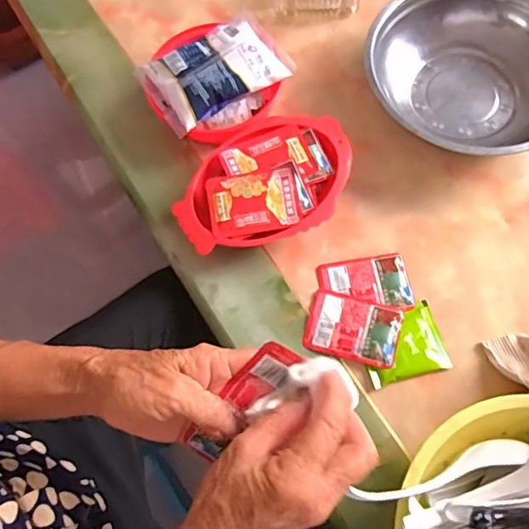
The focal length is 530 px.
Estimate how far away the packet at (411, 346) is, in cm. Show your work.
Opposite edges: (366, 369), (442, 339)
Physical size ≈ 8.8 cm
Apparent size = √((442 - 366)² + (369 - 339)²) = 82 px
Depth = focal length × physical size / apparent size = 530 × 8.8 / 82 = 56.9 cm
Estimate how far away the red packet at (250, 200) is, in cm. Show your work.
Opposite edges: (208, 212), (308, 192)
Physical size ≈ 11.4 cm
Apparent size = √((308 - 208)² + (212 - 192)²) = 102 px
Depth = focal length × physical size / apparent size = 530 × 11.4 / 102 = 59.2 cm
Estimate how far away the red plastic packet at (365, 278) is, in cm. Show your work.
Opposite edges: (319, 287), (407, 275)
Physical size ≈ 10.1 cm
Apparent size = √((407 - 319)² + (287 - 275)²) = 89 px
Depth = focal length × physical size / apparent size = 530 × 10.1 / 89 = 60.1 cm
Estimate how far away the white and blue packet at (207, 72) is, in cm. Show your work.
Opposite edges: (160, 117), (268, 38)
Physical size ≈ 16.5 cm
Apparent size = √((268 - 160)² + (117 - 38)²) = 134 px
Depth = focal length × physical size / apparent size = 530 × 16.5 / 134 = 65.3 cm
